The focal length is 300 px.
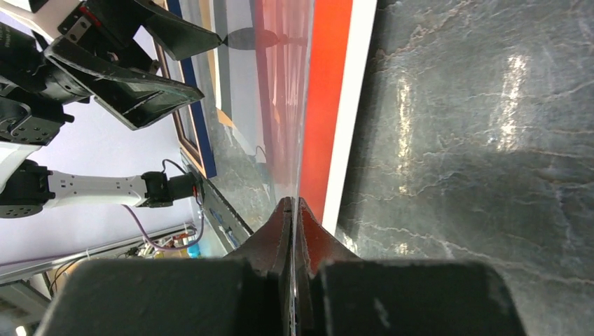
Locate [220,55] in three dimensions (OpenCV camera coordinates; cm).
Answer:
(-9.0, -13.8, 36.6)

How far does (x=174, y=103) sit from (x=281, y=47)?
0.465 ft

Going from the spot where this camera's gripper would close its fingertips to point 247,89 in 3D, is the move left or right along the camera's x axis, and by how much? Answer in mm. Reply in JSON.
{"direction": "left", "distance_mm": 48}

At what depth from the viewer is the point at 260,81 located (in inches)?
10.73

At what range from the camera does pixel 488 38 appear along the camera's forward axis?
9.9cm

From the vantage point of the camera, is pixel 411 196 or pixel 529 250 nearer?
pixel 529 250

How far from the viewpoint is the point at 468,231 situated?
0.120 m

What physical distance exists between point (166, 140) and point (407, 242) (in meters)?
1.050

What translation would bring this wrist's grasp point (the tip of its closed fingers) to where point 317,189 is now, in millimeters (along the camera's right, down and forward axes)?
(16, -3, 60)

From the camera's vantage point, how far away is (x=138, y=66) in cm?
34.8

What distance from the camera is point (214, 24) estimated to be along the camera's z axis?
0.359 metres

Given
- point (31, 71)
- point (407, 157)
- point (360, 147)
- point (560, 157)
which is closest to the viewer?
point (560, 157)

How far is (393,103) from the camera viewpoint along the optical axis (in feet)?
0.463

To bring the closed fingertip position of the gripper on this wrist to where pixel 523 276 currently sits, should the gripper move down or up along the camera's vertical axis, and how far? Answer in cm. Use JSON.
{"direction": "down", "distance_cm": 2.0}

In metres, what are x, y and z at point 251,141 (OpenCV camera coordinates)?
(-0.050, -0.032, 0.339)

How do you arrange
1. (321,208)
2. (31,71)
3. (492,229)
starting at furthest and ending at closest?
1. (31,71)
2. (321,208)
3. (492,229)

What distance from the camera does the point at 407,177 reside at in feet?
0.468

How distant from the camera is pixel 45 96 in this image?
34.4 cm

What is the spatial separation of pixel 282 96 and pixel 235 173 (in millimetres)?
221

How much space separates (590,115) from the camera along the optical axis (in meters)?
0.080

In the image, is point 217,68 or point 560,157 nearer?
point 560,157

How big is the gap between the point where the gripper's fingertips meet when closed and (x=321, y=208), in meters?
0.062

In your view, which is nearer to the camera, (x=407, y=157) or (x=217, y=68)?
(x=407, y=157)

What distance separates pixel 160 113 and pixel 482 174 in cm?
29.6

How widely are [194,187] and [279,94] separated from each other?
0.605 meters

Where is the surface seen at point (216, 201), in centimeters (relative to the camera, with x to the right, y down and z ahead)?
(-16.6, 6.7, 63.1)
